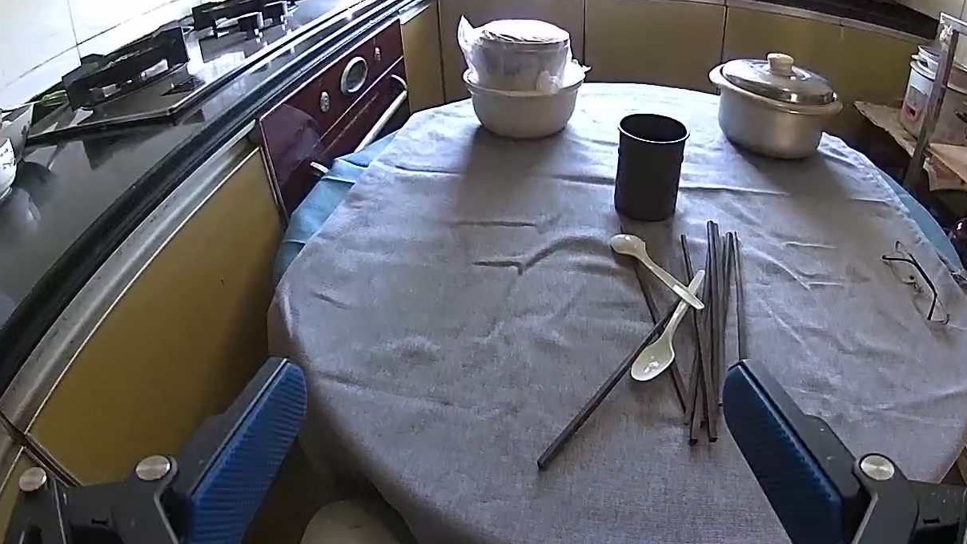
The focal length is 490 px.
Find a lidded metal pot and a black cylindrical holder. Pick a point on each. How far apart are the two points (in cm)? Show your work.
Lidded metal pot: pixel (774, 108), depth ~ 62.0 cm
Black cylindrical holder: pixel (651, 167), depth ~ 51.0 cm
Offset in the image plane ~ 25.0 cm
Depth offset = 62.0 - 51.0 = 11.0 cm
Distance = sqrt(offset in the image plane**2 + depth offset**2) = sqrt(25.0**2 + 11.0**2) = 27.3 cm
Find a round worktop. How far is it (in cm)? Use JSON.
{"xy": [432, 314], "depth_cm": 44.1}
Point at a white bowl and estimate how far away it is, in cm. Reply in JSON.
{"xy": [521, 104], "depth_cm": 67.8}
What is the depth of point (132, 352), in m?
0.322
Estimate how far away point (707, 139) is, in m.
0.724
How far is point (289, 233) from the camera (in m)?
0.545
